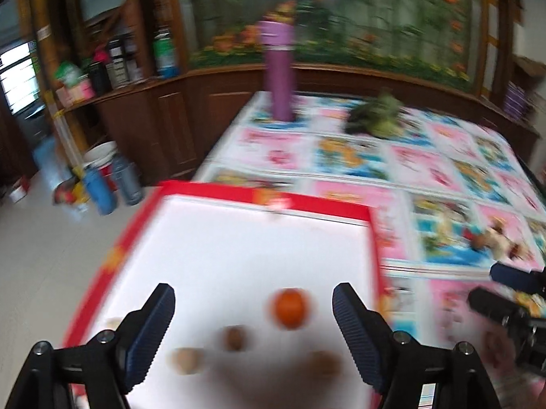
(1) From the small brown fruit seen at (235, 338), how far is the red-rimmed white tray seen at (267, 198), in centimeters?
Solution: About 15.1 centimeters apart.
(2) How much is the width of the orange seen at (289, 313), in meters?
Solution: Approximately 0.029 meters.
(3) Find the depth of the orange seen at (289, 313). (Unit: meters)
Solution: Around 0.169 meters.
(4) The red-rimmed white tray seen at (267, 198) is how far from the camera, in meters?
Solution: The depth is 0.269 meters.
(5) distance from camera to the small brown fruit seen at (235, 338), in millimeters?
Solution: The camera is 177 millimeters from the small brown fruit seen at (235, 338).
